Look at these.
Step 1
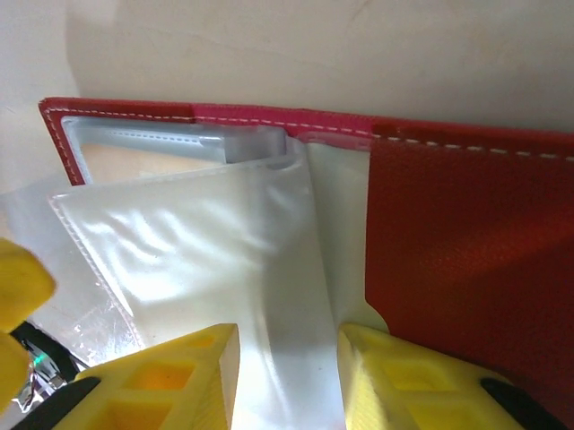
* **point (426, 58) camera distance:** 5.3cm
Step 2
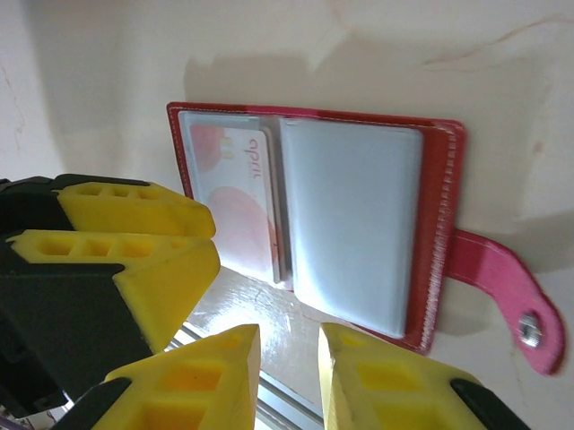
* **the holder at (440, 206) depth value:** 12.5cm
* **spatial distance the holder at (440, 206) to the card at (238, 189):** 10.2cm
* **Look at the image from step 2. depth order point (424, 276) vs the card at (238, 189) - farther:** The card at (238, 189)
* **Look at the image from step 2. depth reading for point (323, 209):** 15.6cm
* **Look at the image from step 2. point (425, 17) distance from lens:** 11.2cm
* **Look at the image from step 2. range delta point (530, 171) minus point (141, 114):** -12.5cm
